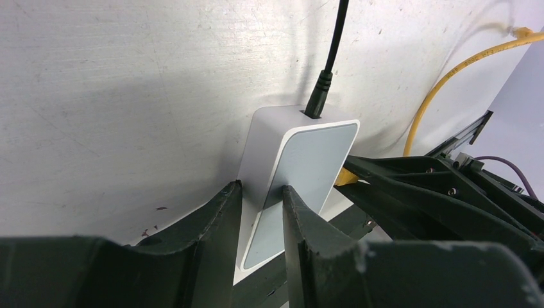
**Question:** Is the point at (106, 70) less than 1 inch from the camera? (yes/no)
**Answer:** no

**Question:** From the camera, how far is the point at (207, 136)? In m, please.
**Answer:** Close to 0.123 meters.

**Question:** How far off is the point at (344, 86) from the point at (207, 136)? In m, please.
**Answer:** Straight line: 0.097 meters.

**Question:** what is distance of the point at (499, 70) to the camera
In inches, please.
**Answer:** About 18.2 inches.

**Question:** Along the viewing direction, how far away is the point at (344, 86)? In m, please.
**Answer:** Maybe 0.174 meters.

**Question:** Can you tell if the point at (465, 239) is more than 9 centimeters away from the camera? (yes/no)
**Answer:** yes

